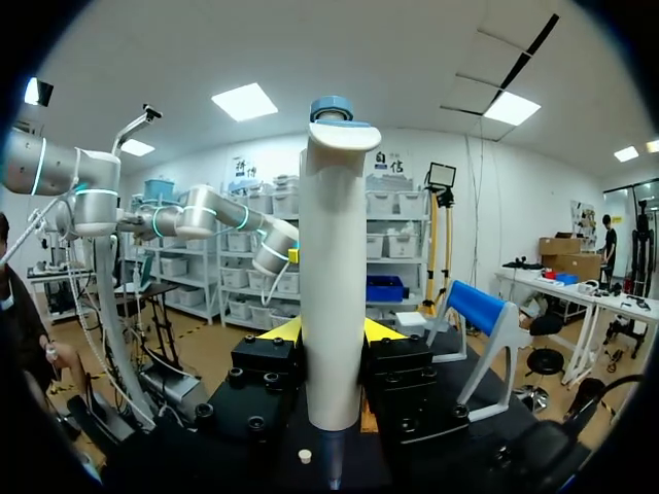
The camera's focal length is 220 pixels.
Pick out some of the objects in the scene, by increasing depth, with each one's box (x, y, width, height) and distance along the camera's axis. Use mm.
- blue plastic bin: [366, 275, 38, 28], 1976 mm
- white storage bin: [387, 234, 31, 24], 1976 mm
- white storage bin: [367, 234, 17, 24], 1983 mm
- white storage bin: [397, 191, 27, 26], 2022 mm
- white storage bin: [367, 191, 27, 23], 2086 mm
- white storage bin: [272, 189, 27, 27], 2221 mm
- white storage bin: [276, 272, 24, 22], 2225 mm
- white storage bin: [247, 191, 26, 23], 2262 mm
- white storage bin: [247, 270, 27, 22], 2269 mm
- white storage bin: [220, 268, 28, 20], 2291 mm
- white storage bin: [229, 299, 22, 21], 2346 mm
- white storage bin: [224, 232, 27, 20], 2353 mm
- blue plastic bin: [143, 179, 31, 22], 2420 mm
- white storage bin: [178, 287, 27, 20], 2477 mm
- white storage bin: [161, 257, 26, 20], 2486 mm

